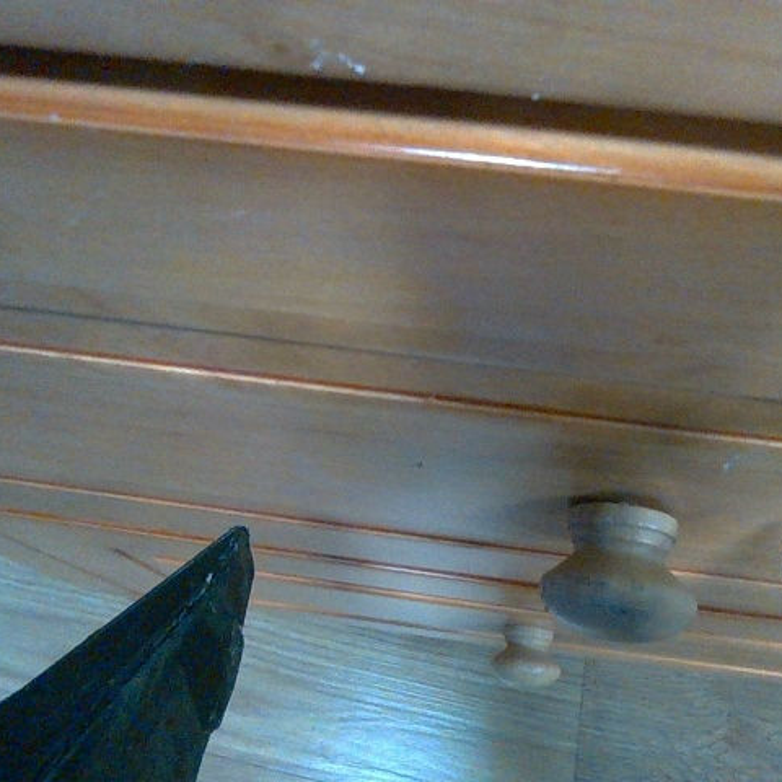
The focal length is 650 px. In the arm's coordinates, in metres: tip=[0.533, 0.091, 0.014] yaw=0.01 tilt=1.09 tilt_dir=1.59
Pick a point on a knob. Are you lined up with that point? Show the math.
Knob: at (619, 571)
Going straight down, the gripper lands at: (475, 740)
Error right in the picture ~ 0.018 m
Error up in the picture ~ -0.004 m
Picture right, in the arm's axes = (cos(yaw), sin(yaw)) = (cos(0.01), sin(0.01)) = (1.000, 0.010)
Picture up, in the arm's axes = (-sin(yaw), cos(yaw)) = (-0.010, 1.000)
Move = error right * picture right + error up * picture up = 0.018 * (1.000, 0.010) + (-0.004) * (-0.010, 1.000) = (0.018, -0.004) m
Goal = tip + move = (0.533, 0.091) + (0.018, -0.004) = (0.551, 0.087) m
Length of the move = sqrt(0.018**2 + (-0.004)**2) = 0.018 m
Lined up (within 0.02 m)? 0.018 < 0.02, so yes
